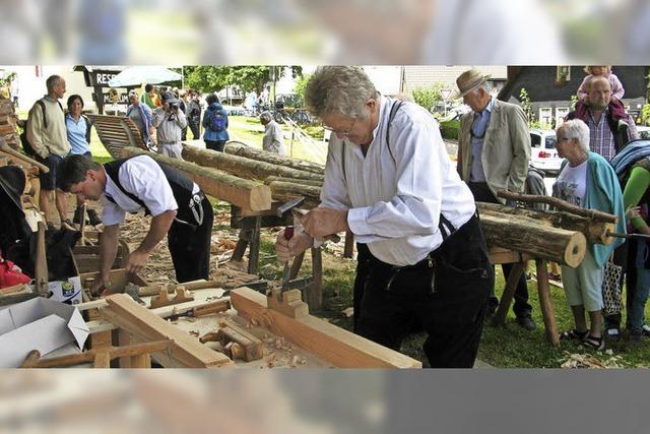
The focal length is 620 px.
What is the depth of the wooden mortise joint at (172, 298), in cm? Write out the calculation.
Edge pixels: (149, 306), (193, 297)
Actual span: about 16.5 cm
Span in pixels = sqrt((193 - 149)^2 + (306 - 297)^2) = 45 px
Distance from the camera = focal length * actual span / span in pixels = 620 * 16.5 / 45 = 227.3 cm
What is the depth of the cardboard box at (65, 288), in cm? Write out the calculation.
Edge pixels: (48, 290), (82, 290)
Actual span: about 13.3 cm
Span in pixels = 82 - 48 = 34 px
Distance from the camera = focal length * actual span / span in pixels = 620 * 13.3 / 34 = 242.5 cm
